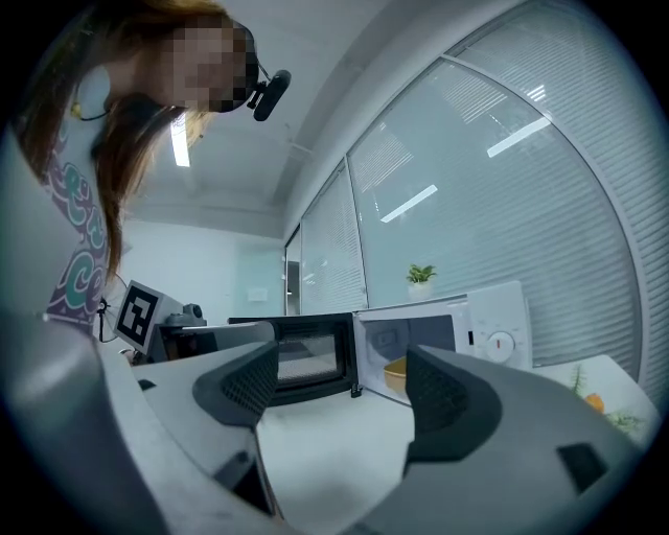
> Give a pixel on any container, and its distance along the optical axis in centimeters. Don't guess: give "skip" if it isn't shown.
396,375, 28.6 centimetres
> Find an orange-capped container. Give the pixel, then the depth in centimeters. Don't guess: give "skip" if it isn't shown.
skip
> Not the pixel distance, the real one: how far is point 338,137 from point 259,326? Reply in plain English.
The direct distance between point 338,137 and point 259,326 works out to 191.7 centimetres.
